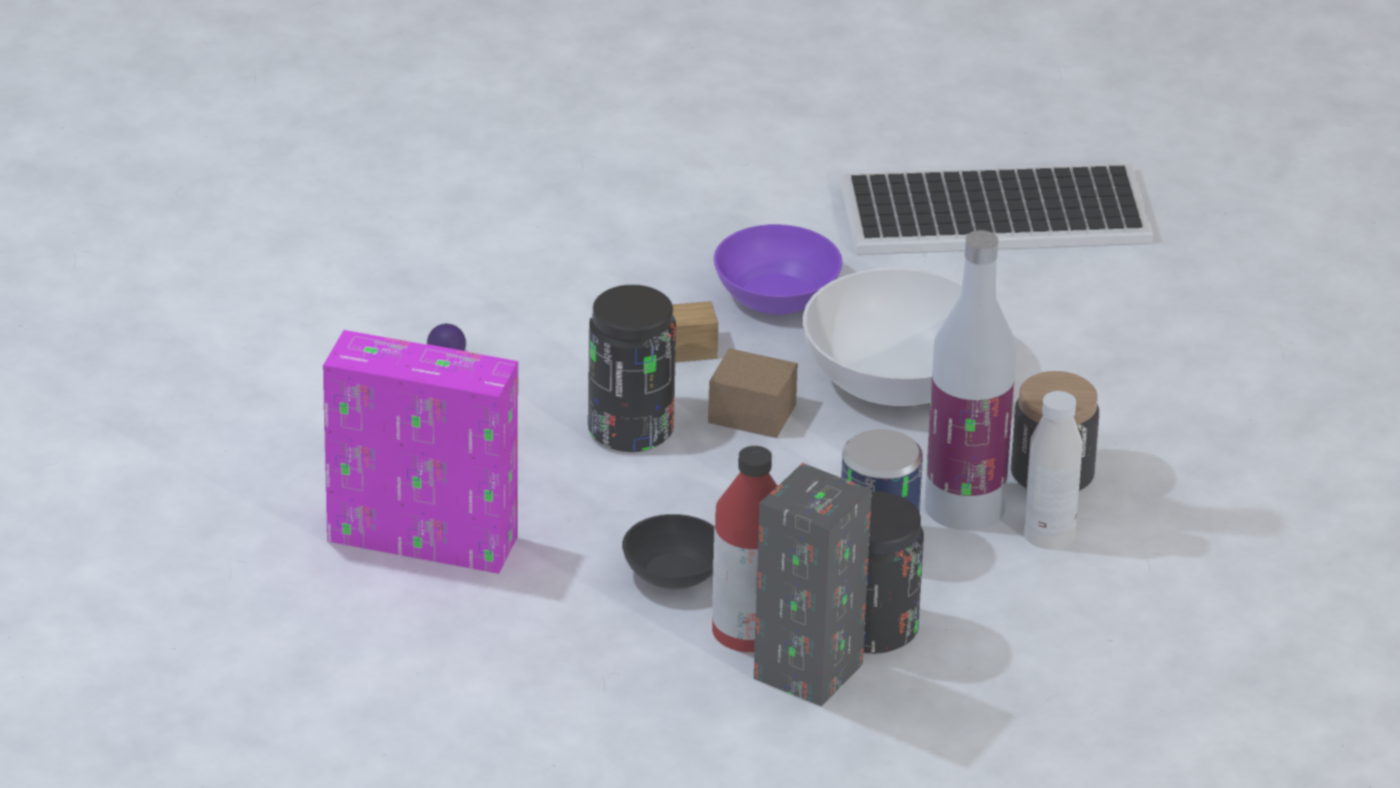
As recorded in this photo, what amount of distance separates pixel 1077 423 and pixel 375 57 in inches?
40.34

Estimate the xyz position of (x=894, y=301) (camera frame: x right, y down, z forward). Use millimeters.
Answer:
(190, -90, 5144)

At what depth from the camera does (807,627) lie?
15.249 feet

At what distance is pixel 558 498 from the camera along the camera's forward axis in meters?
4.932

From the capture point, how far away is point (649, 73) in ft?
18.173

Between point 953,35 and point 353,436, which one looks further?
point 953,35

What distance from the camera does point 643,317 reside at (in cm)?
492.2

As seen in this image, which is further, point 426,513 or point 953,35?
point 953,35

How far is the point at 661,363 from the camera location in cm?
493.9

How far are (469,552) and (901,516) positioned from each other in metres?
0.411

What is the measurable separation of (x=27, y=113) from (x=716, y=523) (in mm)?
1112

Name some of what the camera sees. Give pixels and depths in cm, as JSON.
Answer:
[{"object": "jar", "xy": [631, 368], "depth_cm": 492.9}, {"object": "keyboard", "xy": [995, 208], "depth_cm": 531.5}]

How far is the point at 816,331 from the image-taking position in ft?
16.718

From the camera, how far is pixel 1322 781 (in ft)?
15.159

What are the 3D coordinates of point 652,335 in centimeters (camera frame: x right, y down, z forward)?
(-4.4, -5.5, 491.7)

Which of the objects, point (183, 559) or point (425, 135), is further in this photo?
point (425, 135)

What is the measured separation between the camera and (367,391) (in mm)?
4755

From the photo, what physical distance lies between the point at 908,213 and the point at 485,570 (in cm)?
70.9
